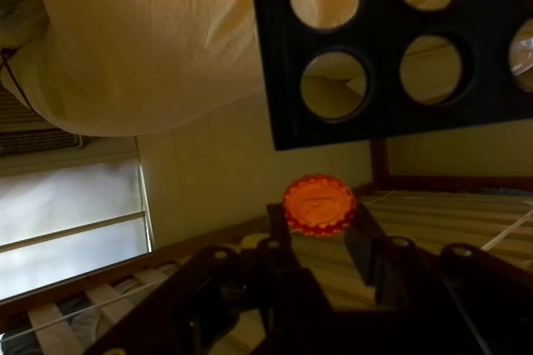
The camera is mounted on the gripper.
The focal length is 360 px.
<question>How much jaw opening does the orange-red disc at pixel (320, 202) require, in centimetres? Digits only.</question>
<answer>3.0</answer>
